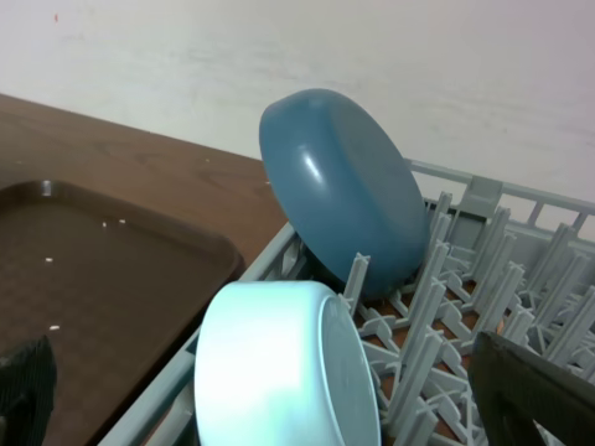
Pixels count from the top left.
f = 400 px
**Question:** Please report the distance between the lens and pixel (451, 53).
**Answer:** 51.5 cm

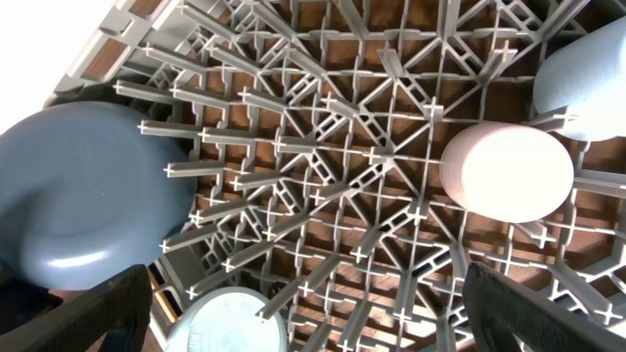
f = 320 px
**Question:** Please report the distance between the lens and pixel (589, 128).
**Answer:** 20.9 cm

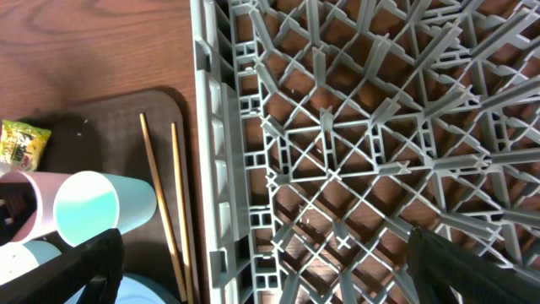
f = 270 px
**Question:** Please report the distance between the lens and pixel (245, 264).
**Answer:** 28.4 cm

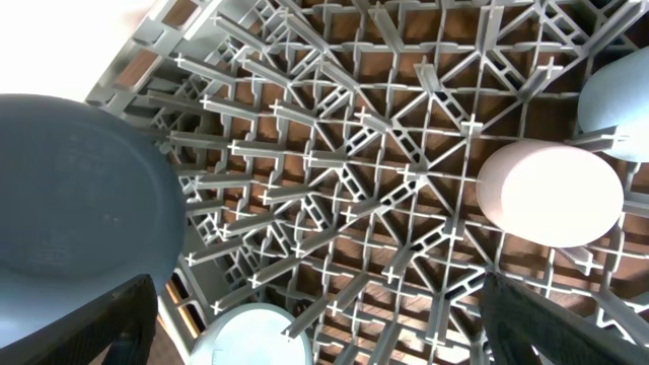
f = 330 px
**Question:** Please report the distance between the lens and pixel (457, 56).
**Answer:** 28.7 cm

